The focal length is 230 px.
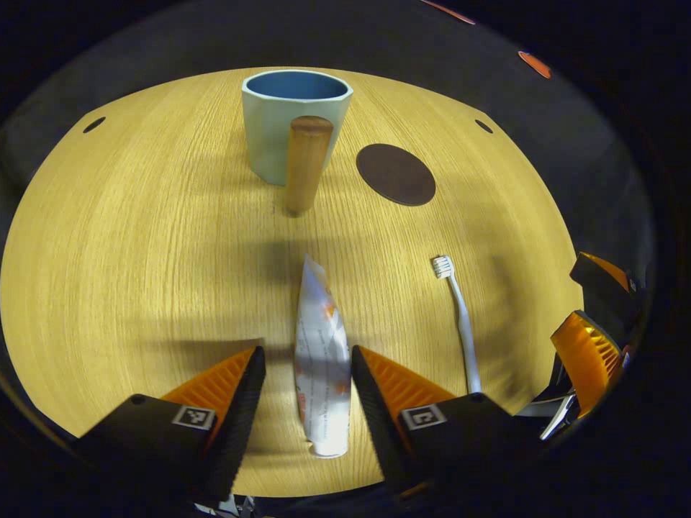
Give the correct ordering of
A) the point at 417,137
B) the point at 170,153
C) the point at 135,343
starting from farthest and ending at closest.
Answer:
the point at 417,137, the point at 170,153, the point at 135,343

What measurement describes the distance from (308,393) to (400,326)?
0.095 meters

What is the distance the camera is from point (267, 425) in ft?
0.413

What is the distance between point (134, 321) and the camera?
11.9 centimetres

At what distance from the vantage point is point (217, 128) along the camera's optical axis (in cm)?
20.2

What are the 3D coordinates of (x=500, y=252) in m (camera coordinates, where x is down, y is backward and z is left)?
(-0.011, -0.248, -0.202)

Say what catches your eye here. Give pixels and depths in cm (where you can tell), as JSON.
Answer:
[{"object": "dark round coaster", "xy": [394, 174], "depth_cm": 23.4}, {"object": "wooden desktop", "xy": [134, 237], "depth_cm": 14.0}, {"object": "wooden handle", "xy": [306, 168]}, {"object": "pale blue cup", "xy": [278, 122], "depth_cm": 12.8}, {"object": "white toothpaste tube", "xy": [322, 360], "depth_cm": 13.2}]

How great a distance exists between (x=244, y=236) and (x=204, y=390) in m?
0.133

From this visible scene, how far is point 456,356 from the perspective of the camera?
0.613 ft

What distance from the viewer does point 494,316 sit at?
8.42 inches

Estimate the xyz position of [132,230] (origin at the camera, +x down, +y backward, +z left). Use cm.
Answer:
(-3.2, -14.1, 19.1)

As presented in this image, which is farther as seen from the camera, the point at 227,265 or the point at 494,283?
the point at 494,283

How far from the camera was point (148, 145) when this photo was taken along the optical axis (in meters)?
0.172

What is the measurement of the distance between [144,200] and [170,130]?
132mm

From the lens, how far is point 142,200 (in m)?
0.152

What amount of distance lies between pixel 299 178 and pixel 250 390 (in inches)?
5.91

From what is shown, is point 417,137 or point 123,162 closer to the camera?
point 123,162

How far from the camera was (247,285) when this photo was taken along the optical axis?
158mm
